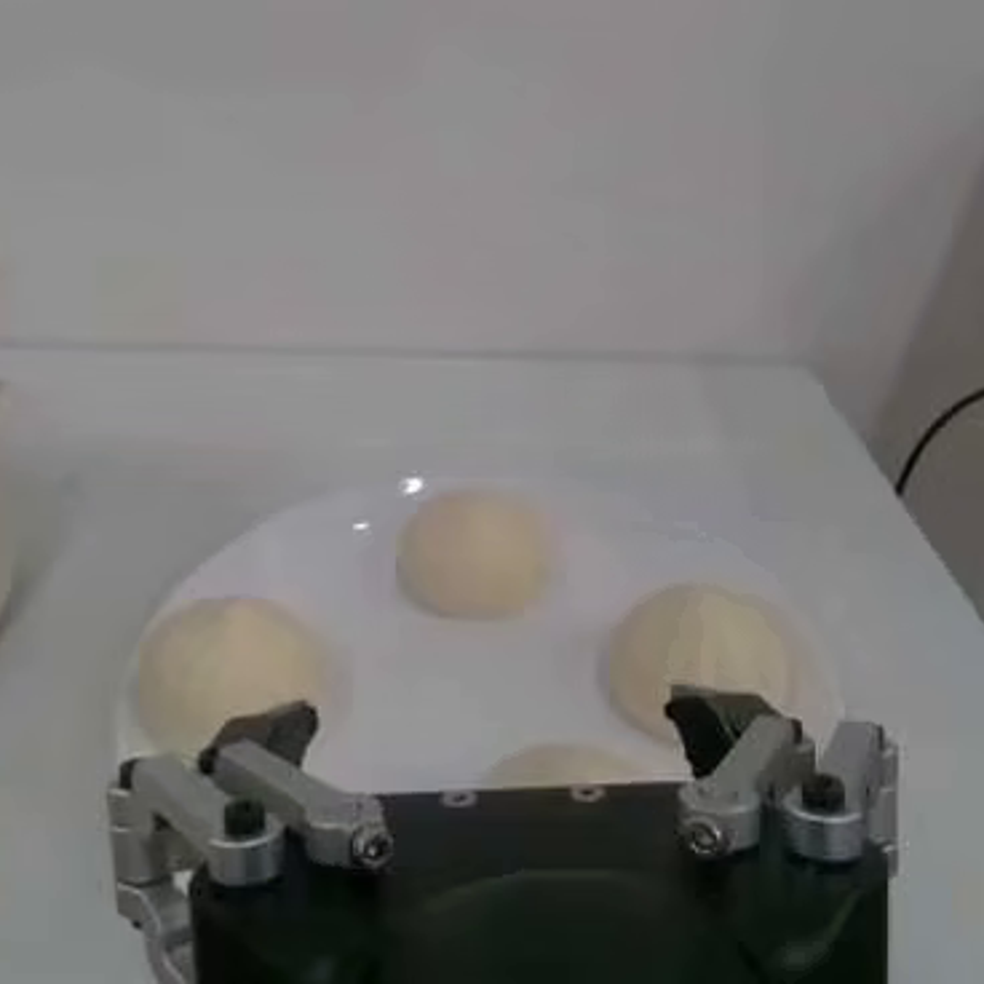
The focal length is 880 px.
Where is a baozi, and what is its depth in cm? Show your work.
Position in the image: (479, 554)
Edge pixels: (397, 554), (552, 554)
Size in pixels = 552 - 397 = 155 px
Physical size: about 8.6 cm
Distance from the camera = focal length * physical size / size in pixels = 880 * 8.6 / 155 = 48.8 cm
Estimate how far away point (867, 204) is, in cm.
65.6
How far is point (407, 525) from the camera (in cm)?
50.5
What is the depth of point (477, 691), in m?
0.407
